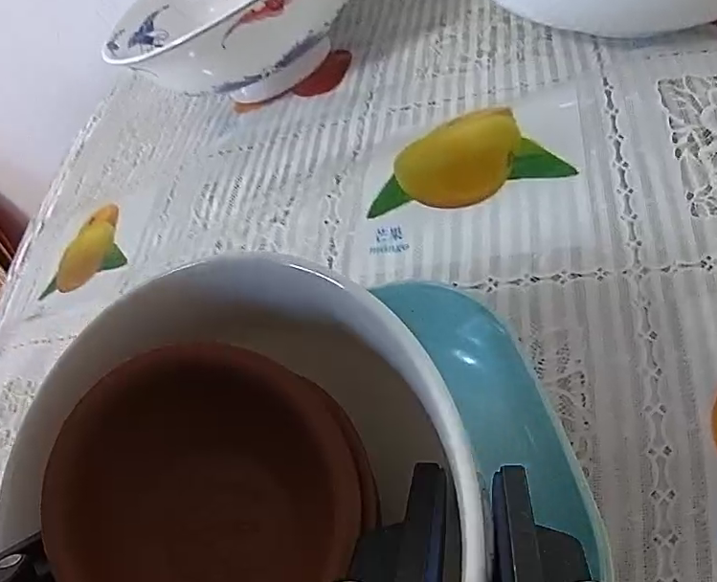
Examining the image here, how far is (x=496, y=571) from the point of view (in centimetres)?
8.5

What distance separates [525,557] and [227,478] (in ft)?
0.238

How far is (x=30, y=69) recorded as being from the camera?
51.8 cm

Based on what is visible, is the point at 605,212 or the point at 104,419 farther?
the point at 605,212

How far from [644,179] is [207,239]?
0.214 meters

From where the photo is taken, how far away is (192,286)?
139 millimetres

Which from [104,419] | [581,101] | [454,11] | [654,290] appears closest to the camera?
[104,419]

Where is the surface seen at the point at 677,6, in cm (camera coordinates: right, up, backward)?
(13.6, 13.3, -21.5)

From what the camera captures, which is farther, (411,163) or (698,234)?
(411,163)

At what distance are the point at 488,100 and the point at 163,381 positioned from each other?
213 millimetres

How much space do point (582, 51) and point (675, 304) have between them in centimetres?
16.0

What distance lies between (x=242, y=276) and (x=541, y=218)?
134mm

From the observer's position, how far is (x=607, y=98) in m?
0.235

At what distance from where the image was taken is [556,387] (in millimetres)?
183

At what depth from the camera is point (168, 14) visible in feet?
1.256

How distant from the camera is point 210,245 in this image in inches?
11.79

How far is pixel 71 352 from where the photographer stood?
0.140m

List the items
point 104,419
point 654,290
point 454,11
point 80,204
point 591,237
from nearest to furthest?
point 104,419, point 654,290, point 591,237, point 454,11, point 80,204

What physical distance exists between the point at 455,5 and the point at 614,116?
16.7 centimetres

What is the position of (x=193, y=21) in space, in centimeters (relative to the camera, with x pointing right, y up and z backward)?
(-12.8, 19.7, -39.3)

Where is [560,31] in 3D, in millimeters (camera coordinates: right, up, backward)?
(105, 146, -290)

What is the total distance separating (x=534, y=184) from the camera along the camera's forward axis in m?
0.231

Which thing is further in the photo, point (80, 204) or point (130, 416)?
point (80, 204)
